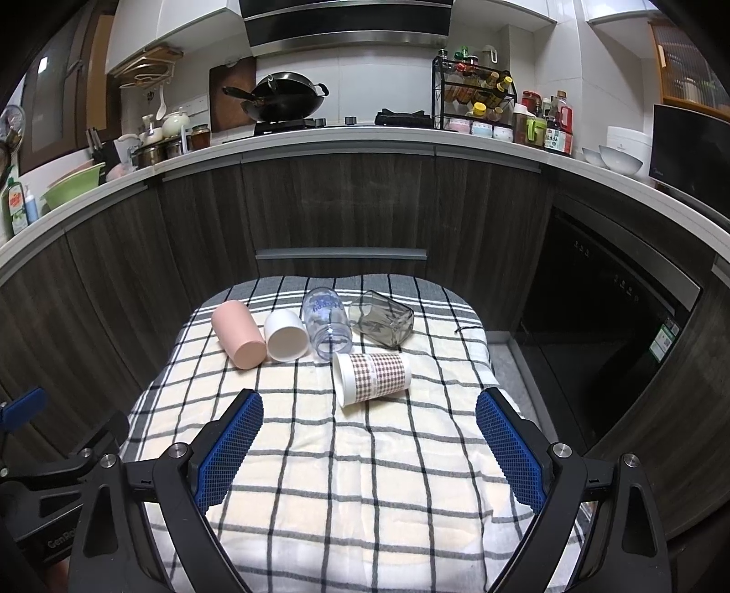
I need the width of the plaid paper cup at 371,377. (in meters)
0.059m

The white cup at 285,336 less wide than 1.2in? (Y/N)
N

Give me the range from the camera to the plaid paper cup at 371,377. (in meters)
0.339m

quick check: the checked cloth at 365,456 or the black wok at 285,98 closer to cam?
the checked cloth

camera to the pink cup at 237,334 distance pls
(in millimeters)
393mm

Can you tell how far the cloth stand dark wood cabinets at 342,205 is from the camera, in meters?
0.814m

